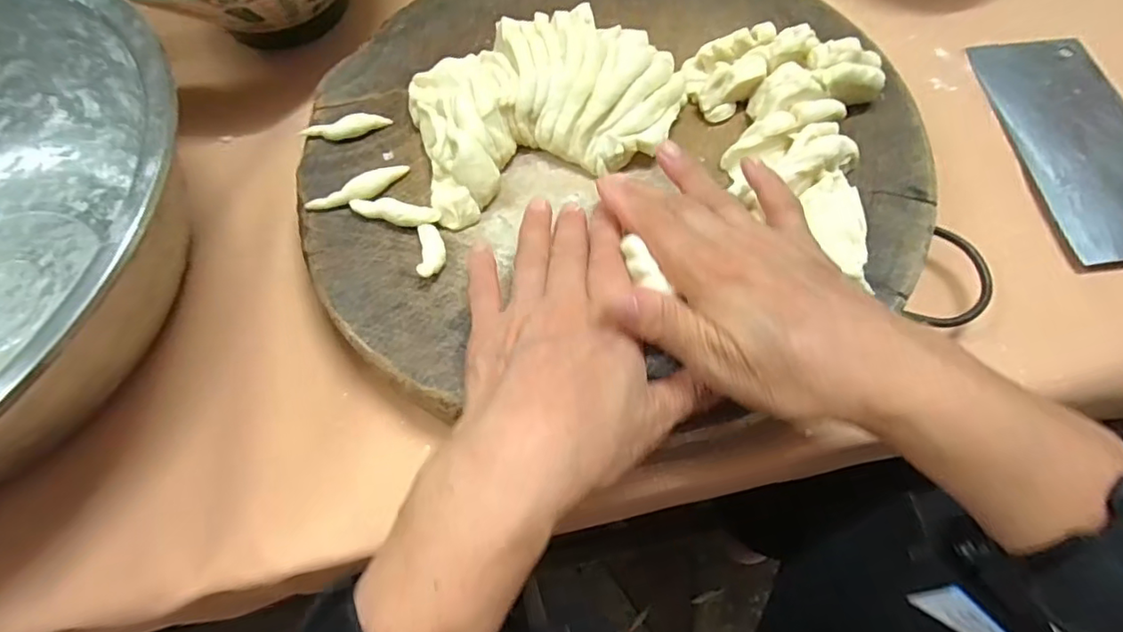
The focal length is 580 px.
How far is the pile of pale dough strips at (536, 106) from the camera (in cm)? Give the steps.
Endpoints: (424, 149), (672, 55)
True size ≈ 15.2 cm
Apparent size = sqrt((672 - 424)^2 + (149 - 55)^2) = 265 px
Distance from the camera = focal length * true size / apparent size = 580 * 15.2 / 265 = 33.3 cm
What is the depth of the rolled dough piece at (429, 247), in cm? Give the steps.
Endpoints: (430, 224), (428, 278)
True size ≈ 2.8 cm
Apparent size = sqrt((430 - 428)^2 + (278 - 224)^2) = 54 px
Distance from the camera = focal length * true size / apparent size = 580 * 2.8 / 54 = 30.1 cm
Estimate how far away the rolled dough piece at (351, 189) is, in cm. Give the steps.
Endpoints: (316, 211), (407, 165)
True size ≈ 5.8 cm
Apparent size = sqrt((407 - 316)^2 + (211 - 165)^2) = 102 px
Distance from the camera = focal length * true size / apparent size = 580 * 5.8 / 102 = 33.0 cm
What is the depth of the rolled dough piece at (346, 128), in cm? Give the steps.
Endpoints: (300, 133), (392, 121)
True size ≈ 5.6 cm
Apparent size = sqrt((392 - 300)^2 + (133 - 121)^2) = 93 px
Distance from the camera = focal length * true size / apparent size = 580 * 5.6 / 93 = 34.9 cm
